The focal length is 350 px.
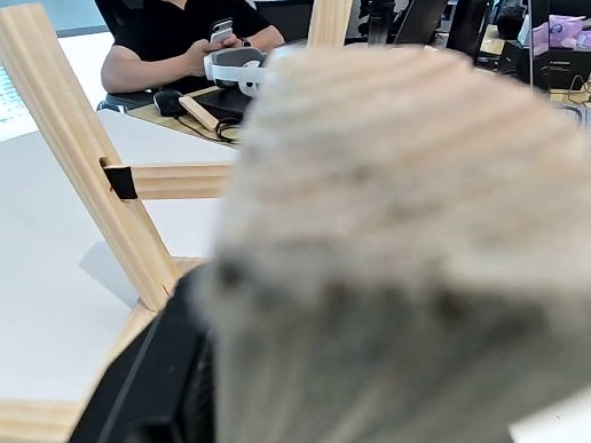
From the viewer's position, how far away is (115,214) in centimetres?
23.0

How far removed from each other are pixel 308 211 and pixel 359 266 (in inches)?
0.47

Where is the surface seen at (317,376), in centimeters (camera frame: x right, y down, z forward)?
(0.3, 2.4, 5.2)

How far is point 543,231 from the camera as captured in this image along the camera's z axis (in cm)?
5.0

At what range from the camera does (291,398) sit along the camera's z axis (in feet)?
0.173

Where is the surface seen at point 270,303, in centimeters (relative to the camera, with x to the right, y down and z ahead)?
(-0.4, 1.3, 5.2)

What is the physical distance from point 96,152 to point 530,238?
23.4 centimetres

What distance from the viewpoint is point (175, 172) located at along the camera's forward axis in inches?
8.76

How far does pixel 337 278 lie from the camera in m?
0.051

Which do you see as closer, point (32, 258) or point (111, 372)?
point (111, 372)

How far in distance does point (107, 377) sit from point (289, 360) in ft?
0.111

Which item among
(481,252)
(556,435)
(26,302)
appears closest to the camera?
(481,252)

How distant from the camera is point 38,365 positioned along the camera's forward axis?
0.247 meters

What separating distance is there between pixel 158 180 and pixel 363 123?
0.635 ft

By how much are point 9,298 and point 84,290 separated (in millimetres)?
63

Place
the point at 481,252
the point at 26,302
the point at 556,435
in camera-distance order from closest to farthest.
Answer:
the point at 481,252, the point at 556,435, the point at 26,302

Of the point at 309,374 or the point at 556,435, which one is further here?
the point at 556,435

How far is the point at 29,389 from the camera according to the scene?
234 mm

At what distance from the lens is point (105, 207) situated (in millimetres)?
225

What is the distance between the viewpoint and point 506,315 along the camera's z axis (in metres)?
0.048

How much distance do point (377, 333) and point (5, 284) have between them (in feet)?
1.262

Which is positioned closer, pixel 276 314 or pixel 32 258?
pixel 276 314

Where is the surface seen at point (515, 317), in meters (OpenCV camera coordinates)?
(0.030, 0.013, 0.048)
